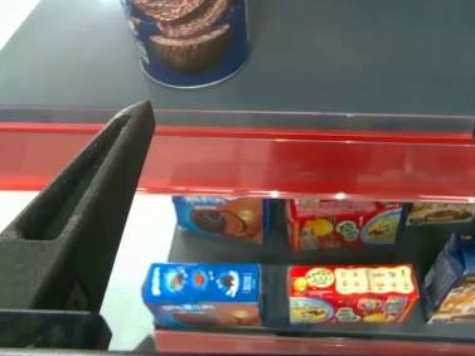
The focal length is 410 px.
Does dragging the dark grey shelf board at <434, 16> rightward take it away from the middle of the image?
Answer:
Yes
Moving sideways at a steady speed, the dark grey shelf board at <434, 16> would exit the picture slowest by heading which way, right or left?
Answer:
Left
